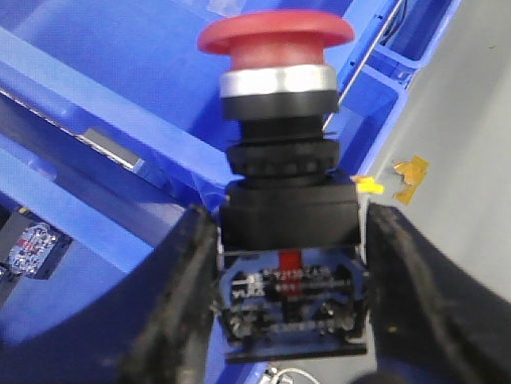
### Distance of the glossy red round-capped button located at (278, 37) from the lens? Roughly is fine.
approximately 4 in

